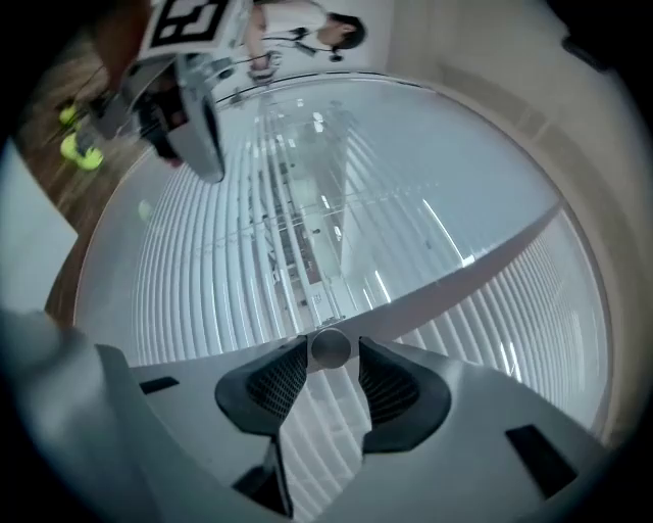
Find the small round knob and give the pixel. (333,348)
